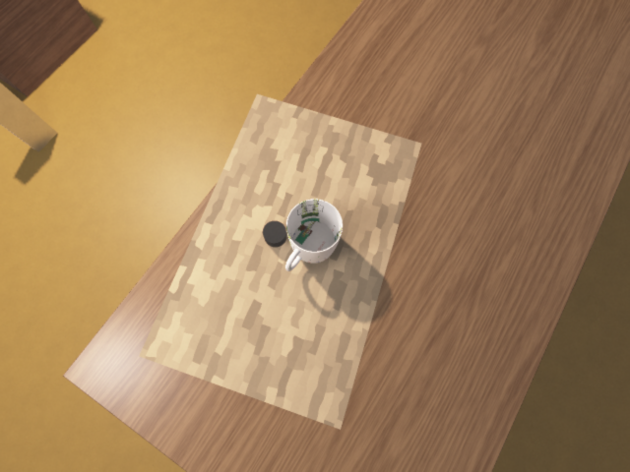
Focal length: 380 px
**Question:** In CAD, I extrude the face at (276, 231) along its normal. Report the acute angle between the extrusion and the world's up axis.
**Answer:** 0°.

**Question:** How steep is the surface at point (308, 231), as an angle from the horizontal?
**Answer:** 0°.

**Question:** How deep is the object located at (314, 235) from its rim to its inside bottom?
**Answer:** 10cm.

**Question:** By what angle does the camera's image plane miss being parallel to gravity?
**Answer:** 73°.

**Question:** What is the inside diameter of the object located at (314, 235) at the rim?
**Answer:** 10cm.

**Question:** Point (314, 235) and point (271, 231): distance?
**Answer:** 9cm.

